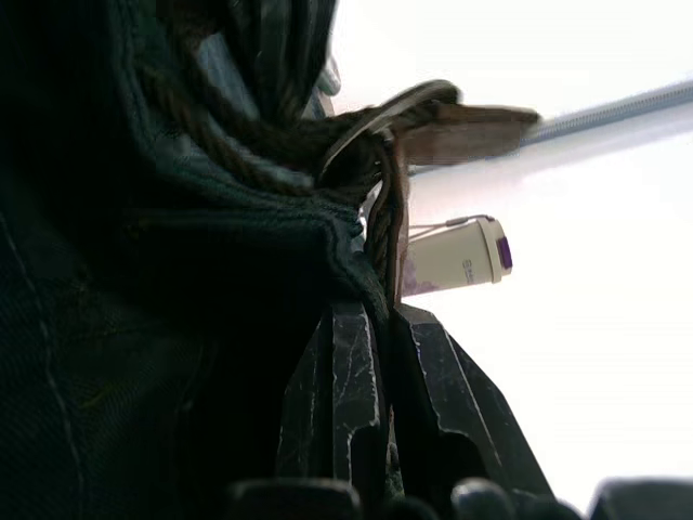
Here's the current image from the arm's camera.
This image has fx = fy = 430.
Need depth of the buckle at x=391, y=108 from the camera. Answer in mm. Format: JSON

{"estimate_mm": 99}

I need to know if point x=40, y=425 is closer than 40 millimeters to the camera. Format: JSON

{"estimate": false}

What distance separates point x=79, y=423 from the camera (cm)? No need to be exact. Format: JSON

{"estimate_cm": 8}

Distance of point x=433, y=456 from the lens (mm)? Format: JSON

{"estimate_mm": 63}

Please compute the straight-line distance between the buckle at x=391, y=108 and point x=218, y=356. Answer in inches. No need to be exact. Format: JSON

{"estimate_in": 3}

